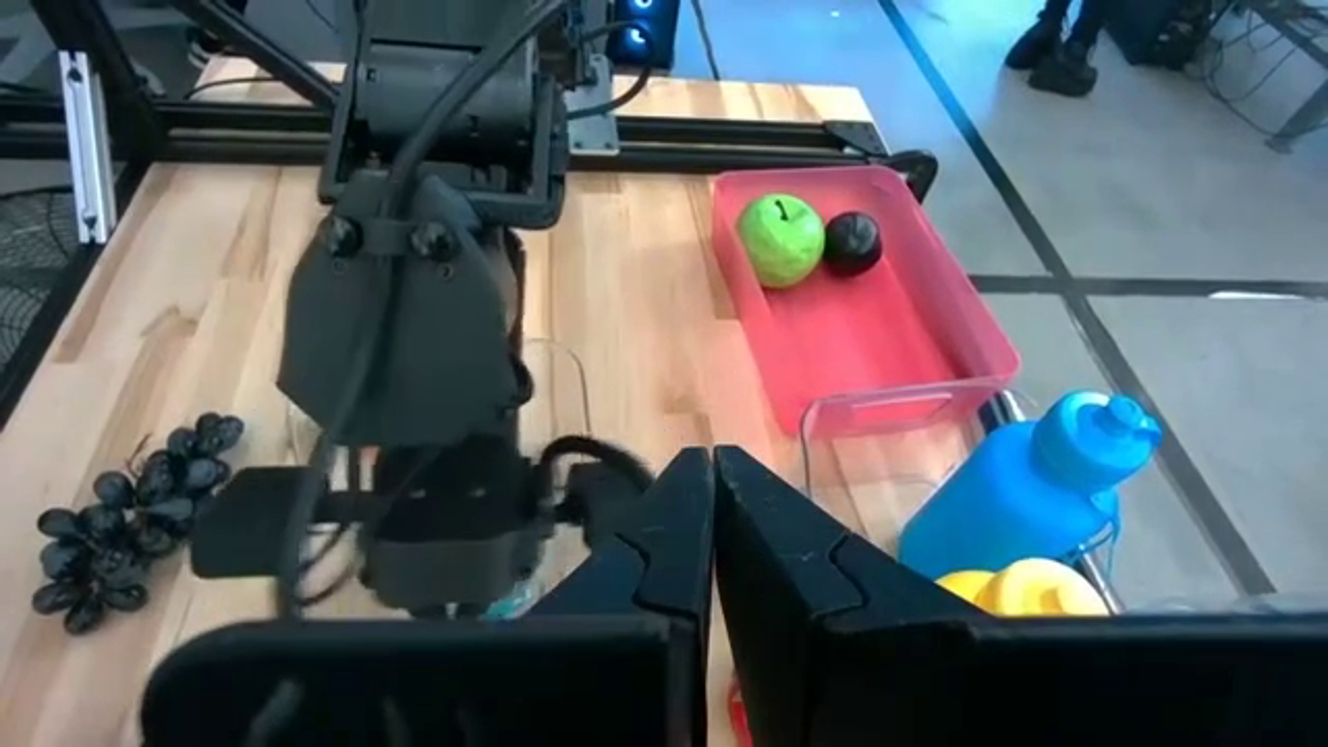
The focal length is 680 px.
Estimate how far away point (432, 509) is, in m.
0.224
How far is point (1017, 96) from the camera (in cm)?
267.5
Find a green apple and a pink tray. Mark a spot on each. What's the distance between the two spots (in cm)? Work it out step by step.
Green apple: at (781, 229), depth ≈ 56.9 cm
Pink tray: at (887, 330), depth ≈ 60.6 cm
Gap in the image plane ≈ 13.2 cm
Depth gap = 60.6 - 56.9 = 3.7 cm
Straight-line distance = √(gap in the image plane² + depth gap²) = √(13.2² + 3.7²) = 13.7 cm
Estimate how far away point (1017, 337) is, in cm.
182.0
